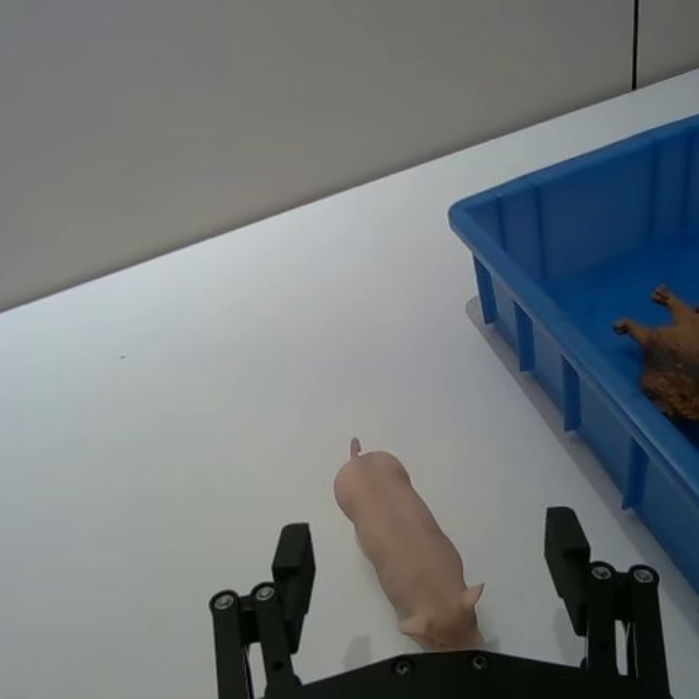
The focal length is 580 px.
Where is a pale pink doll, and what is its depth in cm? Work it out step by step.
Pixel: (407, 546)
Edges: (374, 569), (439, 526)
Size in the image = sqrt((439 - 374)**2 + (569 - 526)**2) = 78 px
True size ~ 2.4 cm
Depth = focal length * true size / size in the image = 580 * 2.4 / 78 = 17.8 cm
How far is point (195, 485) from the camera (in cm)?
28.7
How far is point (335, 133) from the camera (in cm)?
49.2
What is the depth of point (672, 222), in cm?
34.2
